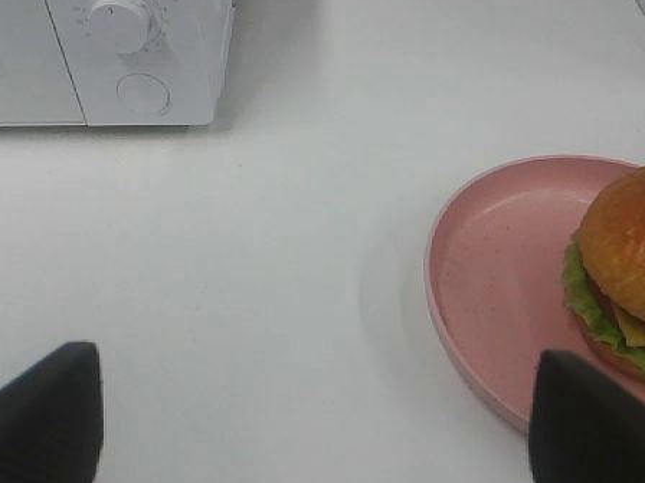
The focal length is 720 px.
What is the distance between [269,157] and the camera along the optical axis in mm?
508

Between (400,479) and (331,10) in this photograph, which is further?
(331,10)

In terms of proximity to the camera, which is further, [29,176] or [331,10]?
[331,10]

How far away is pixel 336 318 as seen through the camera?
421 mm

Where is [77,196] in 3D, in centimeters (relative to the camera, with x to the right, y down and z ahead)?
(-16.7, -3.1, 49.0)

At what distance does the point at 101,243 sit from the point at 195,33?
14.7 cm

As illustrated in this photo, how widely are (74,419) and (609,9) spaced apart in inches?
24.31

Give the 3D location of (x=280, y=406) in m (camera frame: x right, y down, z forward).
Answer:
(-0.023, 0.087, 0.387)

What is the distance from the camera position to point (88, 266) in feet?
1.480

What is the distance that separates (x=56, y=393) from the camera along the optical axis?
0.099 meters

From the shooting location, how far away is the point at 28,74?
472mm

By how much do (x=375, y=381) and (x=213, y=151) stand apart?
21.2cm

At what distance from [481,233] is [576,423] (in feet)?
1.151

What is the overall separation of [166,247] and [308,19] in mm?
266

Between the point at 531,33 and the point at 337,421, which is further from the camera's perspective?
the point at 531,33

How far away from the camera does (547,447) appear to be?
115 millimetres

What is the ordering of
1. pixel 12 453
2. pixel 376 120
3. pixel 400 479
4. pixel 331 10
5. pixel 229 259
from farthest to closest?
1. pixel 331 10
2. pixel 376 120
3. pixel 229 259
4. pixel 400 479
5. pixel 12 453

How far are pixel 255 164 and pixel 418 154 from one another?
0.115 metres

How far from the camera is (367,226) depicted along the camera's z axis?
464 mm

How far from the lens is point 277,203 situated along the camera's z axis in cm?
48.0

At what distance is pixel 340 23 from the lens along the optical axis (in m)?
0.609

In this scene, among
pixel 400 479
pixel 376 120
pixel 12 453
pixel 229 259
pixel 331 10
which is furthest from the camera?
pixel 331 10

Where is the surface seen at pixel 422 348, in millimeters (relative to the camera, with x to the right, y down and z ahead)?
(56, 60, 406)
